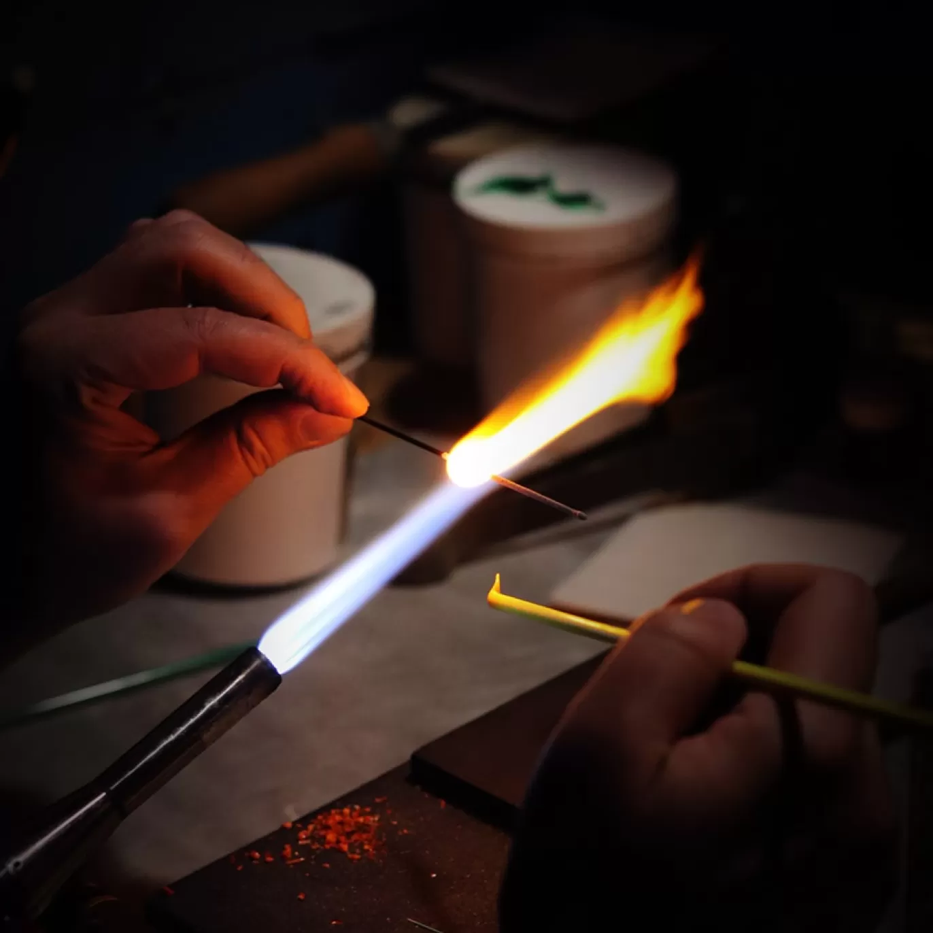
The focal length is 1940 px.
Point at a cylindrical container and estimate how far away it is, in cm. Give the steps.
Pixel: (306, 479)
Edge pixels: (247, 585), (323, 258)
Apparent span = √((323 − 247)² + (585 − 258)²) = 336 px
Actual span ≈ 12.5 cm
Depth = focal length × actual span / apparent span = 1940 × 12.5 / 336 = 72.2 cm
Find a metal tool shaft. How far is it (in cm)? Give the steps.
Pixel: (494, 478)
Edge pixels: (358, 418), (584, 517)
Apparent span = √((584 − 358)² + (517 − 418)²) = 247 px
Actual span ≈ 6.8 cm
Depth = focal length × actual span / apparent span = 1940 × 6.8 / 247 = 53.4 cm
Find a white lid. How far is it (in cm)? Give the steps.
Pixel: (569, 200)
Edge pixels: (453, 194), (674, 205)
Apparent span = √((674 − 453)² + (205 − 194)²) = 221 px
Actual span ≈ 8.9 cm
Depth = focal length × actual span / apparent span = 1940 × 8.9 / 221 = 78.1 cm
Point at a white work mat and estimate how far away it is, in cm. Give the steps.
Pixel: (712, 552)
Edge pixels: (552, 591), (900, 536)
Apparent span = √((900 − 552)² + (591 − 536)²) = 352 px
Actual span ≈ 13.3 cm
Depth = focal length × actual span / apparent span = 1940 × 13.3 / 352 = 73.3 cm
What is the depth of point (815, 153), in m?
0.90
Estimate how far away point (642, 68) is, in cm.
87.3
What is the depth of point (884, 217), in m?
0.87
